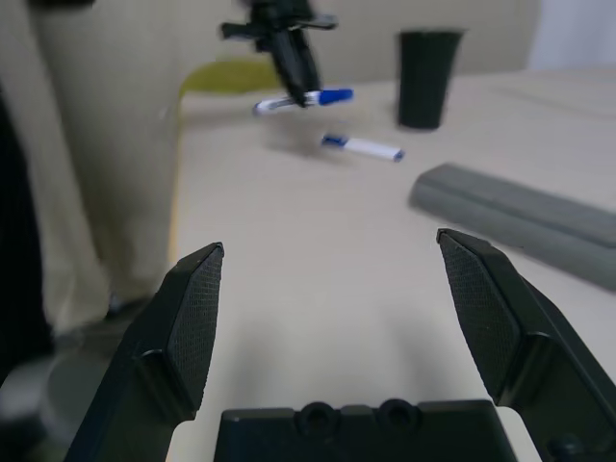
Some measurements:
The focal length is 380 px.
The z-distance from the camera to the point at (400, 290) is 10 inches.
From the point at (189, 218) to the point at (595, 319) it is 11 inches.
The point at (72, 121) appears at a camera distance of 38 inches.
